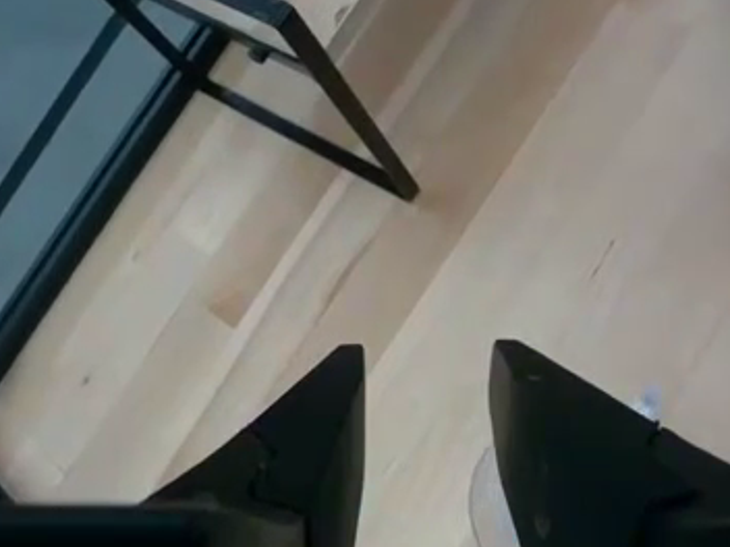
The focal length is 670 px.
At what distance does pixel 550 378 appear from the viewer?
91 millimetres

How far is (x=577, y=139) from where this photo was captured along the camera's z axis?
38.9 centimetres

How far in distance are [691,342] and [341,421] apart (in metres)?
0.311

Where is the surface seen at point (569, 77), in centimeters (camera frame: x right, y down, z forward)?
(12.2, -11.7, 40.1)

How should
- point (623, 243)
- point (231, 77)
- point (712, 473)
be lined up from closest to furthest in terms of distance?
point (712, 473), point (623, 243), point (231, 77)

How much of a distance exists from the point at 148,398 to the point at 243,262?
0.111m

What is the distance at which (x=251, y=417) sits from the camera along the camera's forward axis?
1.349ft

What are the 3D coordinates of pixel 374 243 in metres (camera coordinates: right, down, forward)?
(0.005, -0.019, 0.416)

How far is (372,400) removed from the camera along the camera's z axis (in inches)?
15.37

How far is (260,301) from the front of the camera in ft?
1.425

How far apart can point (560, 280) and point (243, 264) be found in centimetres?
20.3

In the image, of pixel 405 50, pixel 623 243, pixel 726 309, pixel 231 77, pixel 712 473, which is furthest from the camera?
pixel 231 77

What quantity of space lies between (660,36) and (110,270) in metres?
0.393

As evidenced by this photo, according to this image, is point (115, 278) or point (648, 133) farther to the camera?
point (115, 278)

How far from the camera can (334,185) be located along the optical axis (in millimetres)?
438

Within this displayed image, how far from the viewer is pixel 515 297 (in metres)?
0.377

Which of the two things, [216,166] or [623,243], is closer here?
[623,243]

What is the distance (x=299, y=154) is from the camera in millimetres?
454

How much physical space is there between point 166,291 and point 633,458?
0.426 metres

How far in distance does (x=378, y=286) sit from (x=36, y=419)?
0.267 metres

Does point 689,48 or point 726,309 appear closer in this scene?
point 726,309

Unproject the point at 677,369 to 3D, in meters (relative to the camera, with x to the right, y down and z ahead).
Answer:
(0.156, 0.048, 0.339)

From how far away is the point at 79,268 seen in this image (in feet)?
1.628
